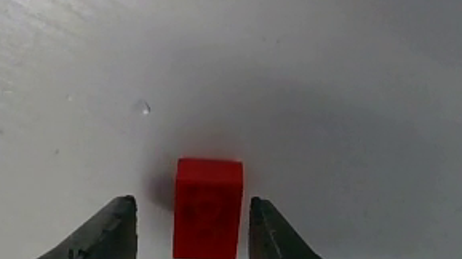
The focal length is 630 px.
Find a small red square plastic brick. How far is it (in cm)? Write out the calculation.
Position in the image: (208, 186)
Edges: (174, 208), (239, 212)
Apparent size = sqrt((239 - 174)**2 + (212 - 208)**2) = 65 px
Physical size ~ 1.6 cm
Depth = focal length * physical size / apparent size = 630 * 1.6 / 65 = 15.5 cm
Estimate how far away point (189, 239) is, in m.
0.156
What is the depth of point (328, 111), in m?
0.149
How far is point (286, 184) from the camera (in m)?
0.159
